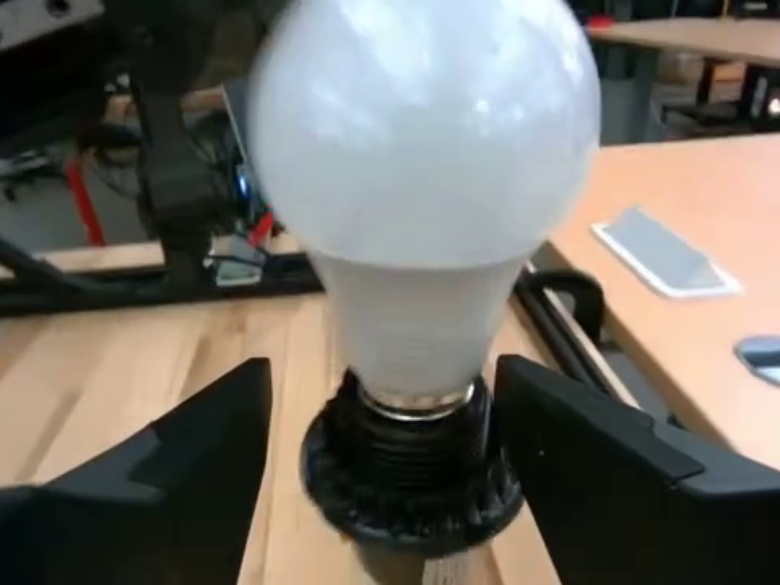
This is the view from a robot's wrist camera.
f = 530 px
How far does the camera sit from the frosted white pear-shaped lightbulb at (424, 98), in centimetres? No need to be exact. Answer: 7 cm
Determine the lateral and vertical displacement of the end effector required to align it with the frosted white pear-shaped lightbulb at (424, 98) in the gripper's frame. Use centimetres. No need to be exact. Answer: Right by 0 cm and up by 5 cm
